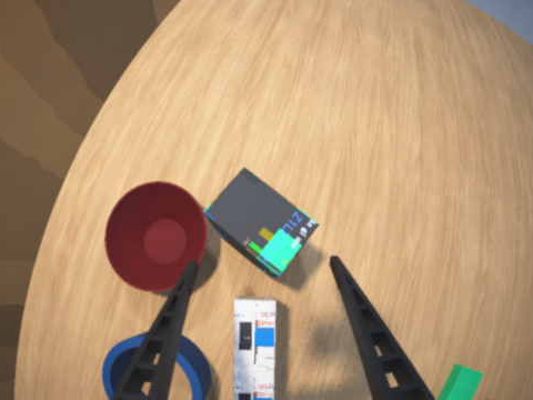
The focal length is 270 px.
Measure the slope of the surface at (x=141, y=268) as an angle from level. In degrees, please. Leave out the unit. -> 52
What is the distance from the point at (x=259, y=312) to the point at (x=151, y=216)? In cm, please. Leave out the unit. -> 14.9
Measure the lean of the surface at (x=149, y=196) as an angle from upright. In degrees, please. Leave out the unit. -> 35
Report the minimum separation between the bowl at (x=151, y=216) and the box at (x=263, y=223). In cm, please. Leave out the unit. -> 0.8
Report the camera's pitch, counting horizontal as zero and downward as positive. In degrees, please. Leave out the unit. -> 73
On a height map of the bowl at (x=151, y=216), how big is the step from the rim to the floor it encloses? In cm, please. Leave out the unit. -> 3.5
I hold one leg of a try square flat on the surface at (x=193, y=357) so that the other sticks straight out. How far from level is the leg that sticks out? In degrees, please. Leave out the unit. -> 0
